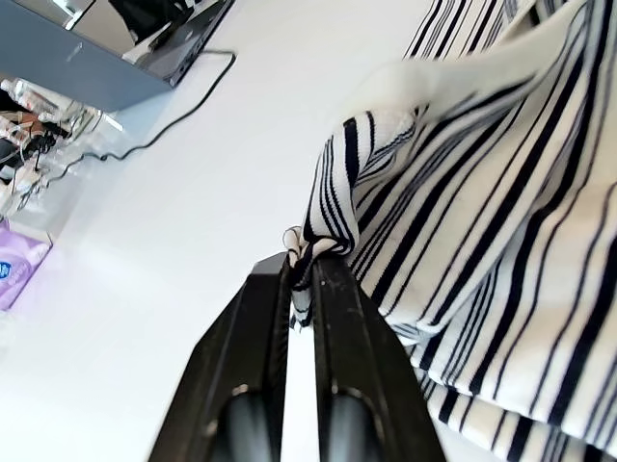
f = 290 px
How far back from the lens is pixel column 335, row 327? 2.4 in.
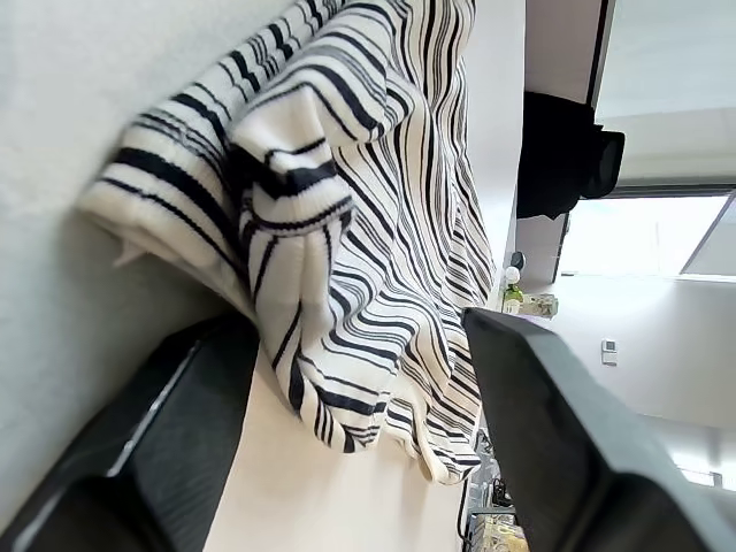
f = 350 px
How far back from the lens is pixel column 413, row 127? 5.3 in.
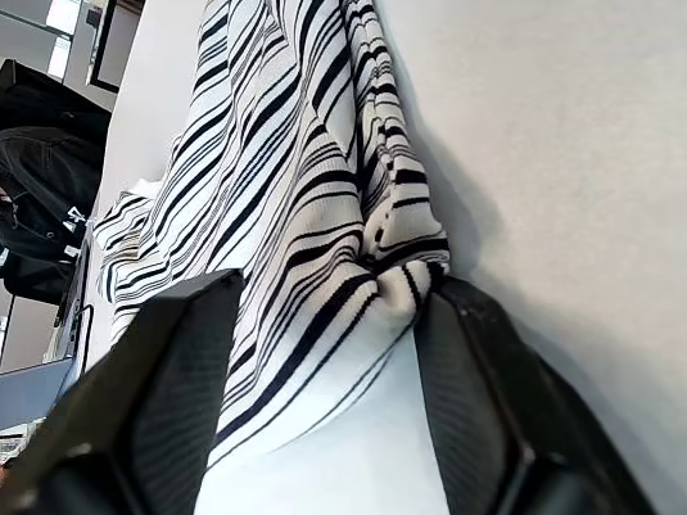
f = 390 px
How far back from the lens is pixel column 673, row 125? 2.7 in.
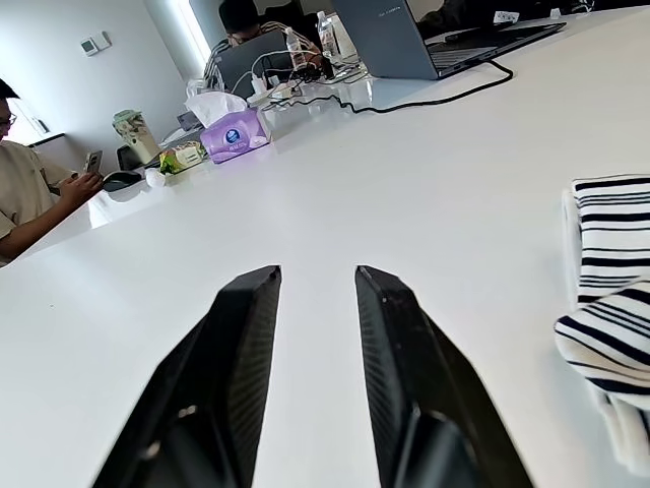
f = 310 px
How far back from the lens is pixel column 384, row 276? 3.3 in.
